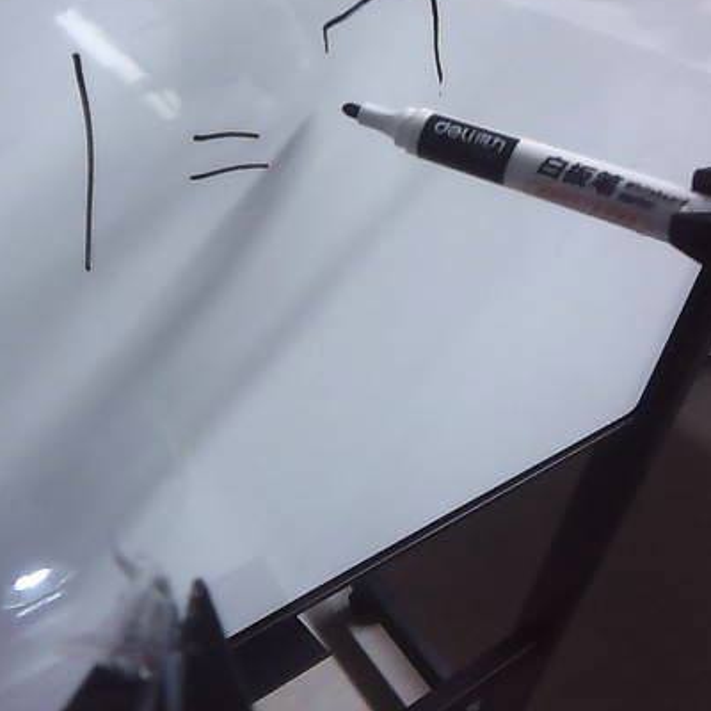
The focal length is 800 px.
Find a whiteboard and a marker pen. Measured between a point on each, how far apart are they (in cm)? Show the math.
Whiteboard: at (306, 352), depth ≈ 34.5 cm
Marker pen: at (619, 196), depth ≈ 21.9 cm
Gap across the image ≈ 9.2 cm
Depth gap = 34.5 − 21.9 = 12.6 cm
Distance = √(gap across the image² + depth gap²) = √(9.2² + 12.6²) = 15.6 cm
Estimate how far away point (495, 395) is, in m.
0.467
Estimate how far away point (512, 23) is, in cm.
30.2
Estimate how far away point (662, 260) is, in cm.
48.6
